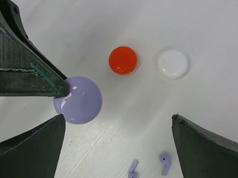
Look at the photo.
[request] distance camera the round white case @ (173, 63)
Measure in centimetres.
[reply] 29.6 centimetres
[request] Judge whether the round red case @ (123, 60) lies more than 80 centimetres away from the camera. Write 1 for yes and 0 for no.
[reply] 0
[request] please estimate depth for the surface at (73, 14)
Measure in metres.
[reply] 0.382 metres
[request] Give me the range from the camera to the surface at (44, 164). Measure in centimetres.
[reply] 10.7 centimetres
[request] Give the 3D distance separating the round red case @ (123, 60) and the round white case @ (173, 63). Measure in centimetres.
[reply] 8.1 centimetres
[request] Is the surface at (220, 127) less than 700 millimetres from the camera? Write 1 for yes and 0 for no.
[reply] 1
